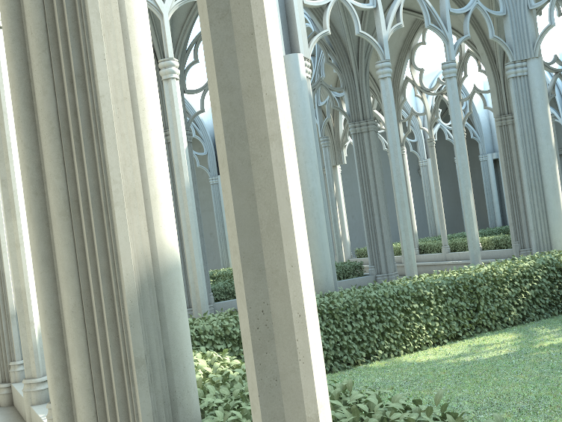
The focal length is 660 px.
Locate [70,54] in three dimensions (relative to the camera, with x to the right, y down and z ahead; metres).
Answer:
(-0.90, -0.67, 2.85)

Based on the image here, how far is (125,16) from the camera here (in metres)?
3.09

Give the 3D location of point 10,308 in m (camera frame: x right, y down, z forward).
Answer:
(-2.80, 1.01, 6.78)

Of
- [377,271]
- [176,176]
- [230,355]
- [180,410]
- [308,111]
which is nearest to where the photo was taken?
[180,410]

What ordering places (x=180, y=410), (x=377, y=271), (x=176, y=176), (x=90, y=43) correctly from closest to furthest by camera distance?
(x=90, y=43)
(x=180, y=410)
(x=176, y=176)
(x=377, y=271)

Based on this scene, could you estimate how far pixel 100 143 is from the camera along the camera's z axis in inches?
110

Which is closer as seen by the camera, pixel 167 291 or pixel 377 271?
pixel 167 291

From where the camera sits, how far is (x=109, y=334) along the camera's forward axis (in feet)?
9.11

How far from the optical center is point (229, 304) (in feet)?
43.3

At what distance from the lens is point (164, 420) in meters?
2.85

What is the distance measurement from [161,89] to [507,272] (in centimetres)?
742

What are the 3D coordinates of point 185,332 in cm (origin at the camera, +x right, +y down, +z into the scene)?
(-45, 57, 310)

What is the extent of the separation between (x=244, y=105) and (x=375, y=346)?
692cm

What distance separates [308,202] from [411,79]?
13089 mm

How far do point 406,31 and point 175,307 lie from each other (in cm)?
1868

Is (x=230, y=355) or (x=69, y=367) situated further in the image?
(x=230, y=355)

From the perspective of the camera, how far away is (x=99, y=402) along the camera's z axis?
9.27 feet

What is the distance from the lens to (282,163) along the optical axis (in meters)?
1.54

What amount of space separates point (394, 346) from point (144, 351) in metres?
5.76

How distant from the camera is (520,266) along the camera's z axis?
9.40m

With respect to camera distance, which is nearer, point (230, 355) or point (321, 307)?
point (230, 355)

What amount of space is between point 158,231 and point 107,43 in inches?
33.7

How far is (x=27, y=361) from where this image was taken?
5.55m
